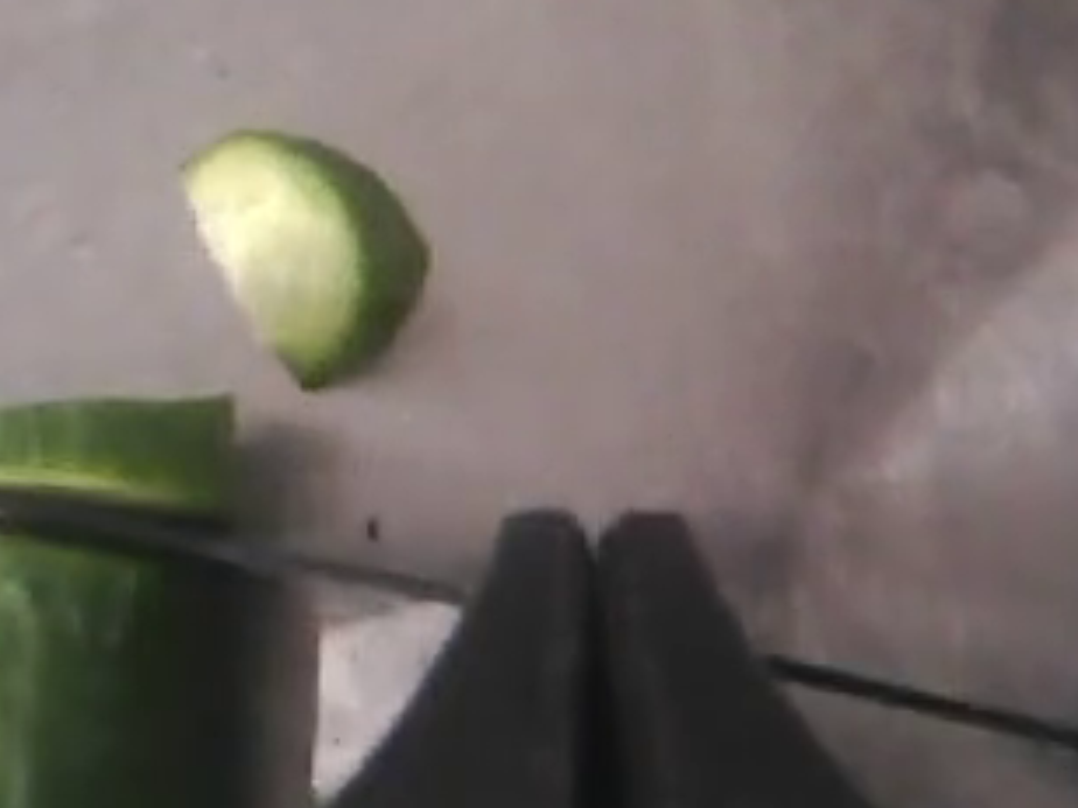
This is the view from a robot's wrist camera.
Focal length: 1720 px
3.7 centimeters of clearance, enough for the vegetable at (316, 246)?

Yes

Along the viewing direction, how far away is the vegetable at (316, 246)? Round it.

15 centimeters

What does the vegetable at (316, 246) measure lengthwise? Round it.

2 centimeters

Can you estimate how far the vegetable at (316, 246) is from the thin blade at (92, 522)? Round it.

3 centimeters

